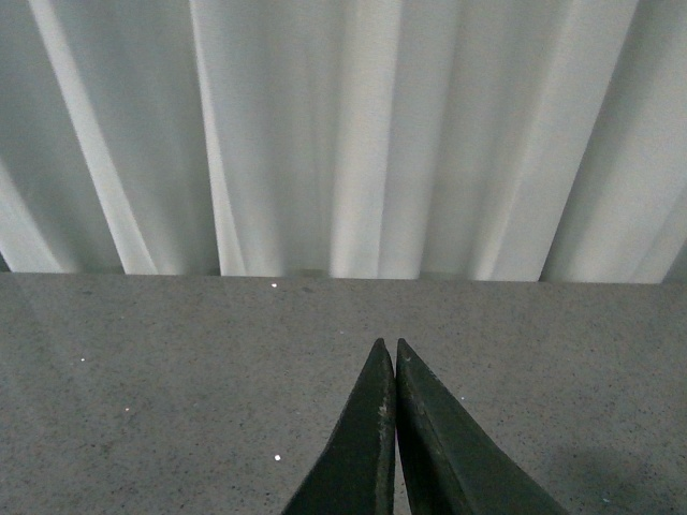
Prompt: Give me the direct distance from point <433, 56> to point <20, 41>. Measure in cm. Return JSON.
Response: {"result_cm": 41.2}

Prompt: Can you tell how far point <417, 486> is from the camera, in cm? Return JSON.
Response: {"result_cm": 7.5}

Prompt: Which is closer to where the photo was taken from, point <193, 499> or point <143, 100>? Return JSON.
Response: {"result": "point <193, 499>"}

Prompt: What's the 3D distance point <27, 399> to point <143, 100>, in cm? Return JSON.
Response: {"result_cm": 32.5}

Prompt: Does point <433, 56> sit beyond the 30 cm mark from the camera? Return JSON.
Response: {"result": true}

Prompt: Tell me how far into the scene point <27, 399> sits, measured from the camera. Measure in cm. Return JSON.
Response: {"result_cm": 41.3}

Prompt: What distance separates point <566, 367> from the camera, in cm? Return JSON.
Response: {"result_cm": 46.2}

